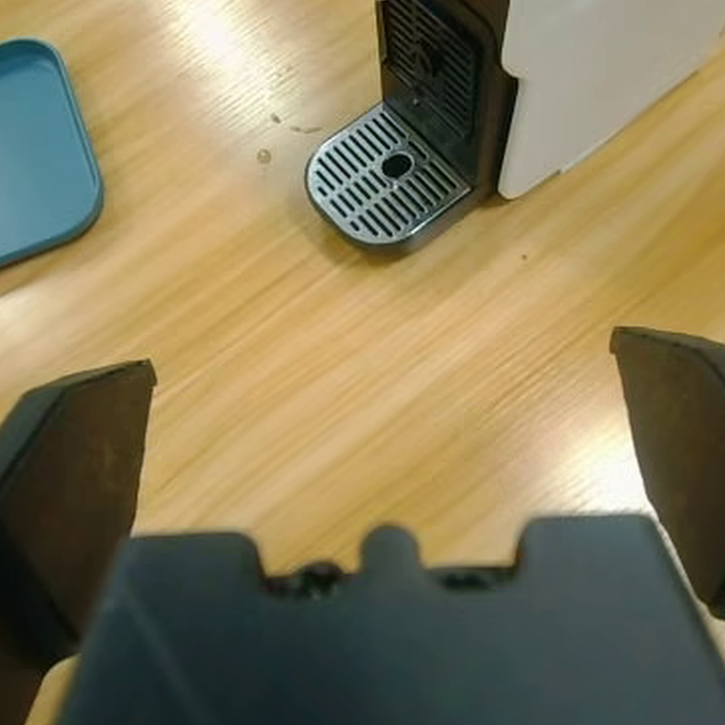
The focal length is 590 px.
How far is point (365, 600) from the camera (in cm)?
5.1
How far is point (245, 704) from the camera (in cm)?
4.4
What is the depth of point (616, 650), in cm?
4.7
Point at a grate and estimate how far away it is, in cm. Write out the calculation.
Location: (379, 182)
Edges: (337, 227), (423, 141)
Apparent size = √((423 - 337)² + (227 - 141)²) = 122 px
Real size ≈ 7.4 cm
Distance = focal length × real size / apparent size = 590 × 7.4 / 122 = 35.8 cm
